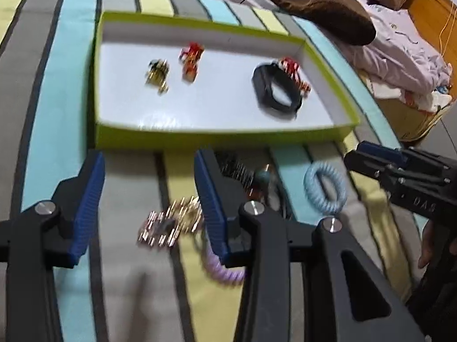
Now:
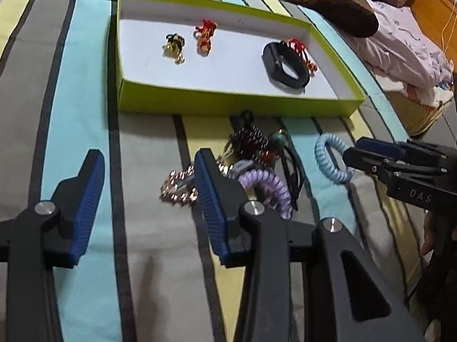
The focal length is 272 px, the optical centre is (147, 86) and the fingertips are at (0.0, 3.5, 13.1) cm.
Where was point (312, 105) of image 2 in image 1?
[304, 134]
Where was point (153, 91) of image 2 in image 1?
[130, 133]
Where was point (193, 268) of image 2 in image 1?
[170, 309]
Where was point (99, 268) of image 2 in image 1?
[78, 309]
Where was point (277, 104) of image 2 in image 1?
[265, 137]
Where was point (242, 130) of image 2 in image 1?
[226, 166]
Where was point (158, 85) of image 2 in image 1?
[135, 127]
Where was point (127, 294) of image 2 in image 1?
[104, 333]
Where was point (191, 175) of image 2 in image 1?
[171, 216]
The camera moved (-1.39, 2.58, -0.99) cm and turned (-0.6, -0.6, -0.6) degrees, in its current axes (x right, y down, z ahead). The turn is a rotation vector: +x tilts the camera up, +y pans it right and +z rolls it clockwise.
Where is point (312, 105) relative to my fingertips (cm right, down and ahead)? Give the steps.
Same point in image 1: (304, 134)
Lens distortion: too large to triangulate
Depth by eye ≈ 22.6 cm
Right of the camera ≈ 15.9 cm
Down from the camera ≈ 1.8 cm
Offset = (right, down, depth) - fingertips = (15.9, 1.8, 22.6) - (0.0, 3.5, 13.1) = (15.9, -1.7, 9.5) cm
Would the fingertips close on that exact spot? no
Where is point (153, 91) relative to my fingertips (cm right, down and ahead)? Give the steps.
Same point in image 1: (130, 133)
Lens distortion: small
Without the rotation = (130, 133) rotated by (0.6, 0.6, 0.6) degrees = (132, 130)
Disparity in y = 130 - 91 = 39 px
Pixels from centre = 130 - 86 = 44 px
Depth = (focal length * move down - pixels from centre * move ahead) / disparity = (272 * 2.58 - 44 * (-0.99)) / 39 = (701.76 - (-43.56)) / 39 = 745.32 / 39 = 19.1 cm
Right of the camera = (x - centre x) * depth / focal length = (153 - 147) * 19.1 / 272 = 0.4 cm
Down from the camera = (y - centre y) * depth / focal length = (91 - 86) * 19.1 / 272 = 0.4 cm
Offset = (right, down, depth) - fingertips = (0.4, 0.4, 19.1) - (0.0, 3.5, 13.1) = (0.4, -3.1, 6.0) cm
Would the fingertips close on that exact spot? no
